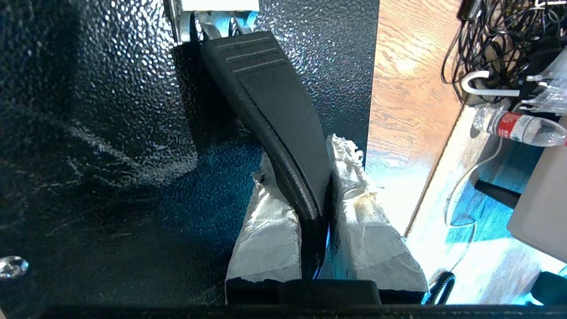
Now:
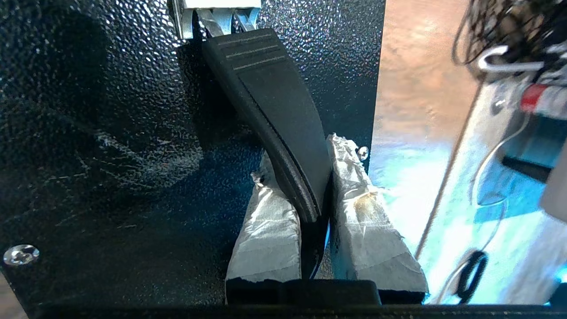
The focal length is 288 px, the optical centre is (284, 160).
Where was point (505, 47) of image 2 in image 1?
[487, 72]
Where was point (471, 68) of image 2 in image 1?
[456, 88]
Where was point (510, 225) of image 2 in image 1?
[477, 249]
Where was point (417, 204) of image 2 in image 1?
[396, 216]
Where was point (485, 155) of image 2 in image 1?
[461, 175]
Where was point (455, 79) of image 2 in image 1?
[441, 96]
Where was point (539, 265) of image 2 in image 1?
[499, 292]
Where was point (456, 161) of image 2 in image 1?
[434, 178]
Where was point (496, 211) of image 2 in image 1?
[466, 233]
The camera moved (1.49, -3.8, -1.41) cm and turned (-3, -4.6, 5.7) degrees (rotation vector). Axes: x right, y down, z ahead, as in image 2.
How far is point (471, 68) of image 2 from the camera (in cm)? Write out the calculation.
Same point in image 1: (456, 88)
Lens distortion: small
With the camera's turn undone = (456, 88) rotated by (3, 4.6, -5.7) degrees = (483, 48)
Shift in y = 48 - 68 = -20 px
Pixels from centre = 48 - 160 = -112 px
Depth = (focal length * move down - pixels from centre * move ahead) / shift = (288 * (-3.8) - (-112) * (-1.41)) / (-20) = (-1094.4 - 157.92) / (-20) = -1252.32 / (-20) = 62.6 cm
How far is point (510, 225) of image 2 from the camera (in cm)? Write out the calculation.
Same point in image 1: (477, 249)
Lens distortion: small
With the camera's turn undone = (477, 249) rotated by (3, 4.6, -5.7) degrees = (517, 216)
Shift in y = 216 - 225 = -9 px, too small to triangulate
Depth ~ 112.5 cm
